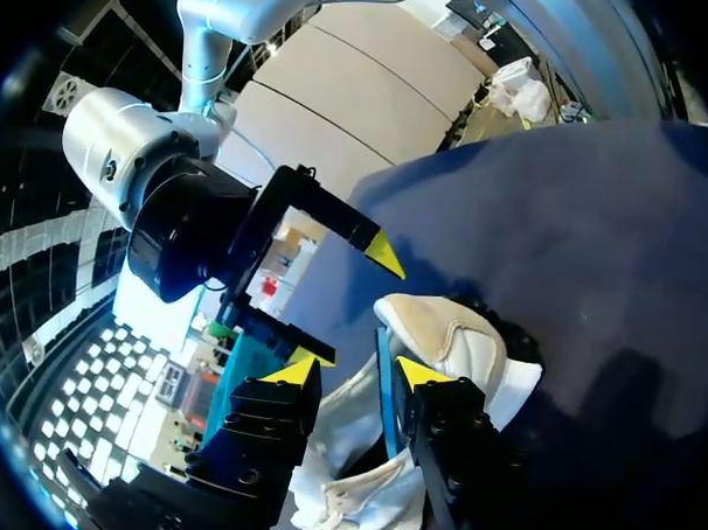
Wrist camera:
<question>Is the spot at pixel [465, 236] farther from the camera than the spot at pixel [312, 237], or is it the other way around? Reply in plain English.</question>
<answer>Looks like the spot at pixel [312, 237].</answer>
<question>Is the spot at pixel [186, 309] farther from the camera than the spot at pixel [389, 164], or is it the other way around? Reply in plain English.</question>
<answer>Looks like the spot at pixel [389, 164].</answer>
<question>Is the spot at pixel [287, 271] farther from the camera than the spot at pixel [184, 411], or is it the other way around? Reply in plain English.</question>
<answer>Looks like the spot at pixel [184, 411].</answer>
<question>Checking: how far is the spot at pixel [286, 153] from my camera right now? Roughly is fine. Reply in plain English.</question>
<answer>Its depth is about 1.9 metres.</answer>
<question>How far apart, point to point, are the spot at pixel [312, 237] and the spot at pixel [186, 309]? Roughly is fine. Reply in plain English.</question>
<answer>The distance is about 1.2 metres.</answer>
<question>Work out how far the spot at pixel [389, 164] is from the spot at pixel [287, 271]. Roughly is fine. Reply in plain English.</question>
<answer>Around 1.3 metres.</answer>
